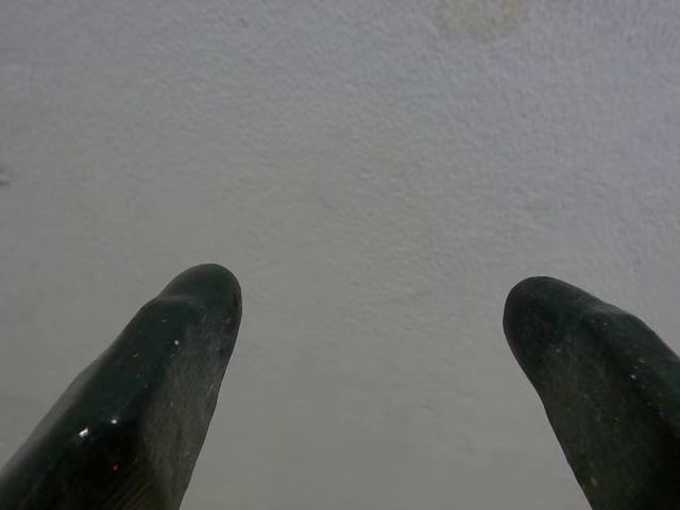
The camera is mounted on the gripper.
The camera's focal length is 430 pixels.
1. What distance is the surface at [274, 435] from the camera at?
The surface at [274, 435] appears at a camera distance of 36 centimetres.
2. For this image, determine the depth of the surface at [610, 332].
Seen from the camera, the surface at [610, 332] lies at a depth of 7 centimetres.
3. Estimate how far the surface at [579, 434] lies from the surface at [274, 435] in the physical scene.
The distance of the surface at [274, 435] from the surface at [579, 434] is about 32 centimetres.
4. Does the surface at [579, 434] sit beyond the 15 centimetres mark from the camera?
Nope
